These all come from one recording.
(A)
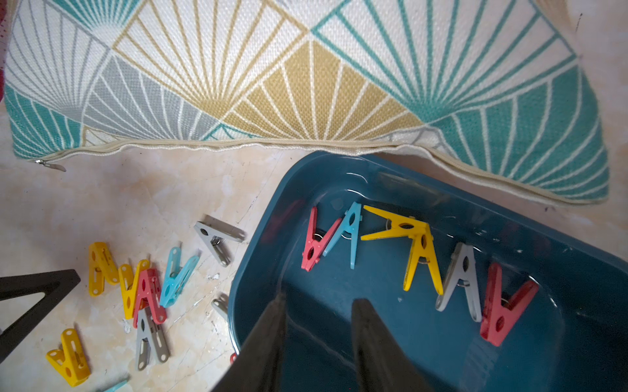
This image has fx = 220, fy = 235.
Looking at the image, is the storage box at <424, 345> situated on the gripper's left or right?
right

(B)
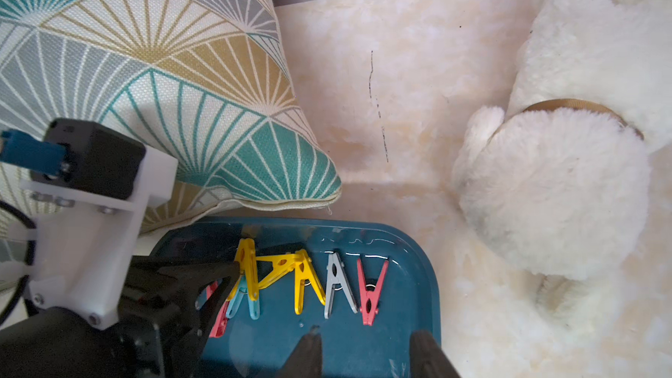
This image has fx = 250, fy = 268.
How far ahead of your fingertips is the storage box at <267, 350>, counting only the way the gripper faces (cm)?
9.9

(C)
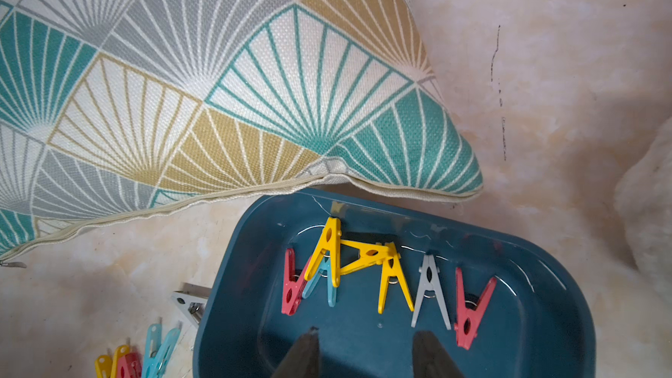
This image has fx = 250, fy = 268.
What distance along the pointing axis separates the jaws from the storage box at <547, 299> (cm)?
6.6

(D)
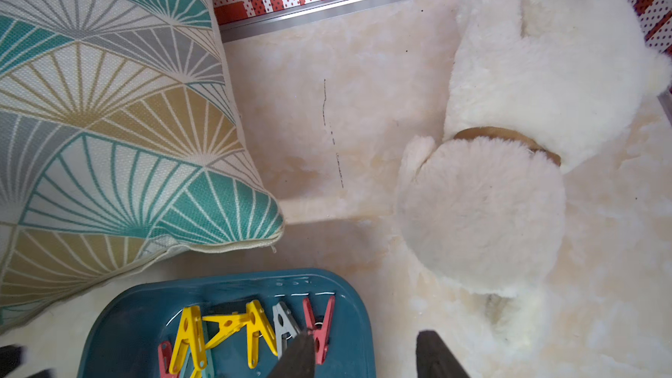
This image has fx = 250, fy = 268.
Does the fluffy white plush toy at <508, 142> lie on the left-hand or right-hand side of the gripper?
right

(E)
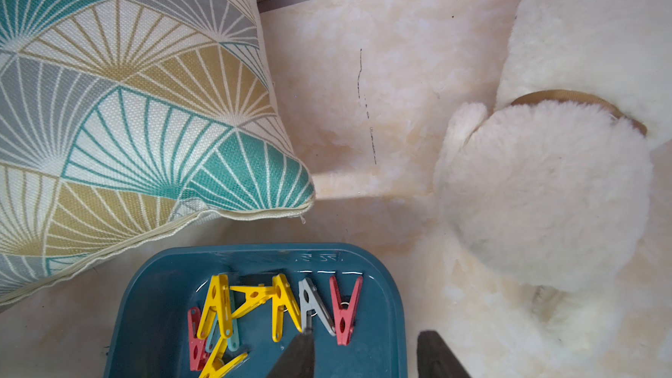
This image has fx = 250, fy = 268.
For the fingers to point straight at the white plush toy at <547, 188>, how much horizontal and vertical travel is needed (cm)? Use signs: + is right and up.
[10.0, 3.5]

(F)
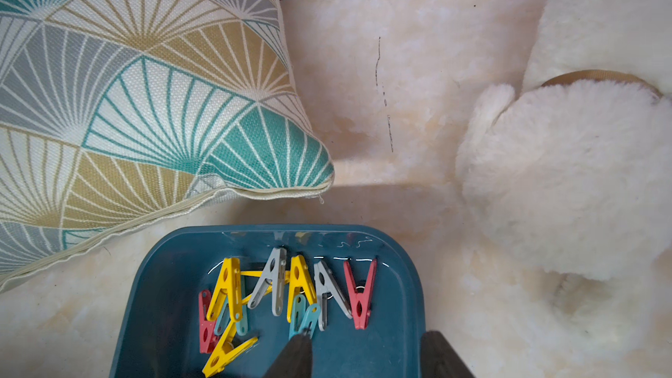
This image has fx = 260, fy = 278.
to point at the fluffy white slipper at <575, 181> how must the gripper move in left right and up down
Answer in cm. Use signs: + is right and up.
[11.0, 4.0]

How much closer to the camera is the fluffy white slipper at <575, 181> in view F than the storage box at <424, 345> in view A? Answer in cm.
5.1

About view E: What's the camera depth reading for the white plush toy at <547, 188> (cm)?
13.9

